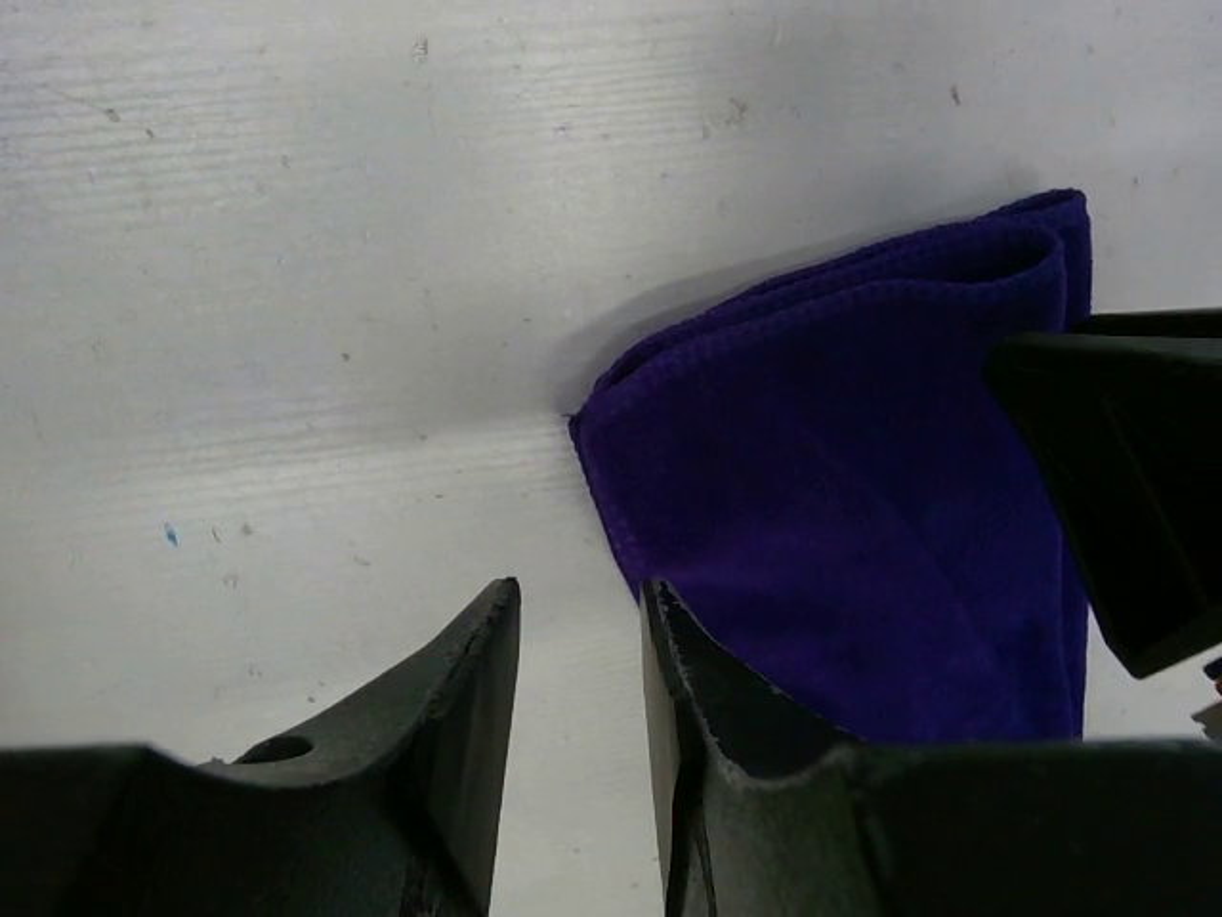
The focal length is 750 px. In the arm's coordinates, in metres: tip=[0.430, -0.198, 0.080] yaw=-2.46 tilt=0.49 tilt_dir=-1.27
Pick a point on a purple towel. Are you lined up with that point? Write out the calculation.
Purple towel: pixel (804, 457)
Spot straight below the gripper: (546, 466)
Gap right in the image ≈ 0.069 m
Gap up in the image ≈ 0.004 m
Image right, in the arm's axes = (cos(yaw), sin(yaw)) = (cos(-2.46), sin(-2.46)) = (-0.777, -0.630)
Image up, in the arm's axes = (-sin(yaw), cos(yaw)) = (0.630, -0.777)
Move = gap right × image right + gap up × image up = 0.069 × (-0.777, -0.630) + 0.004 × (0.630, -0.777) = (-0.051, -0.047) m
New position = tip + move = (0.430, -0.198) + (-0.051, -0.047) = (0.379, -0.245) m
Distance to move = √((-0.051)² + (-0.047)²) = 0.069 m
Lined up (within 0.02 m)? 0.069 ≥ 0.02, so no
